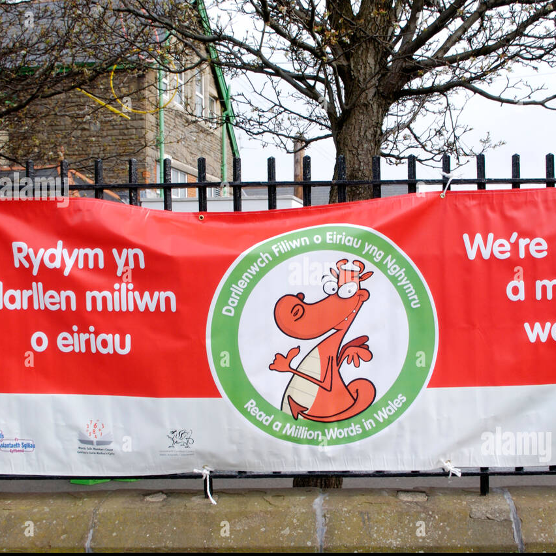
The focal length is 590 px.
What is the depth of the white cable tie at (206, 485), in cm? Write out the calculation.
Edges: (198, 469), (215, 505)
Real size ≈ 20.3 cm
Apparent size = sqrt((215 - 198)^2 + (505 - 469)^2) = 40 px
Distance = focal length * real size / apparent size = 590 * 20.3 / 40 = 299.4 cm
